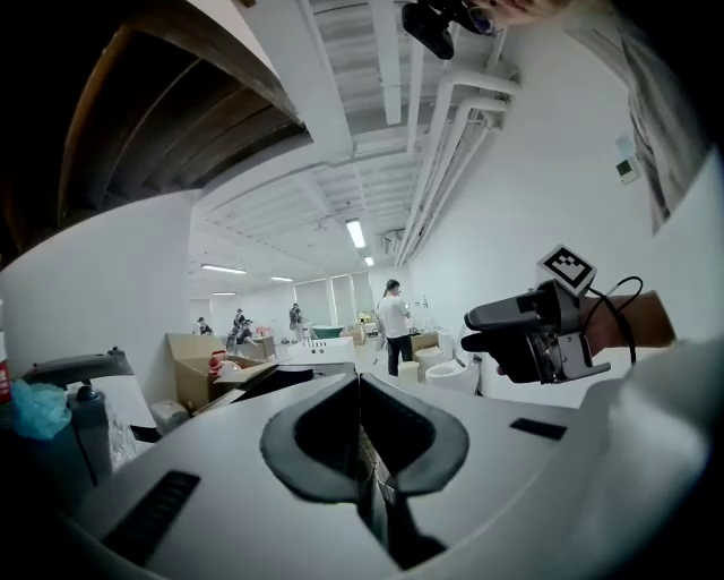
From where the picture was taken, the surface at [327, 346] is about 370 centimetres away.
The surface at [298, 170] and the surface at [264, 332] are 485 centimetres apart.
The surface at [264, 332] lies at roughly 480 centimetres from the camera.
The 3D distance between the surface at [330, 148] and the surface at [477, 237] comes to 163 centimetres.
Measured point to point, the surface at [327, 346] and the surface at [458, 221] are 340 centimetres apart.
